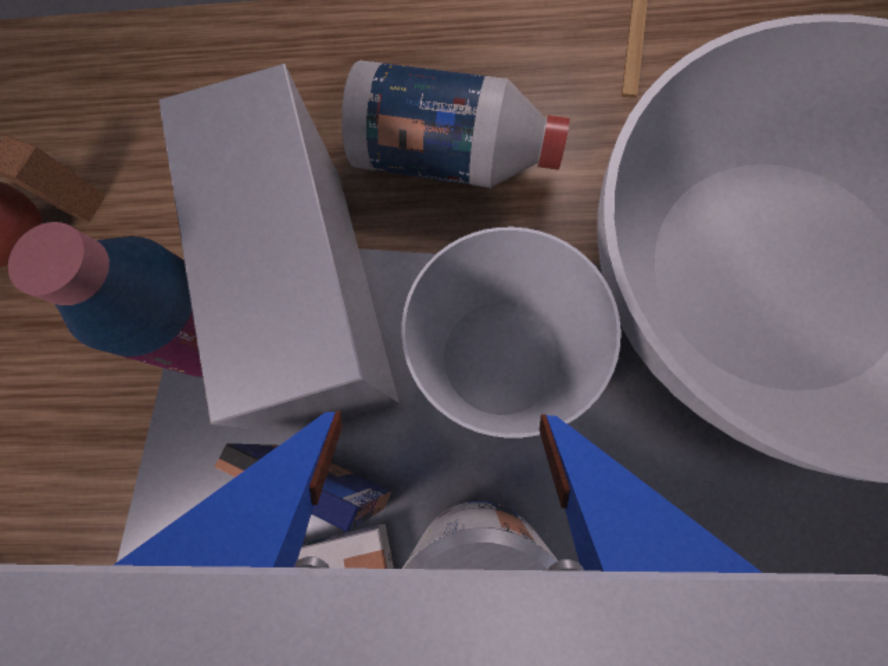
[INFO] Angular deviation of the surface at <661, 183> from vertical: 55 deg
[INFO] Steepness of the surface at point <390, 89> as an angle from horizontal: 5 deg
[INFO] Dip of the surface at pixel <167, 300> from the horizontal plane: 61 deg
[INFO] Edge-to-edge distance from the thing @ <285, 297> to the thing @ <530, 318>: 17 millimeters
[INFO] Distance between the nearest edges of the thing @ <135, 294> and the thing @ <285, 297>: 8 millimeters
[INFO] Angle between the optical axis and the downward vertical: 14 deg
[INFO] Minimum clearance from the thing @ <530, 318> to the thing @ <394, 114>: 61 millimeters
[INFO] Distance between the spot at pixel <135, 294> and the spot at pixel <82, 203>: 181 millimeters
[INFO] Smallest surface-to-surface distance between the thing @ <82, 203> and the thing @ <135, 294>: 106 millimeters
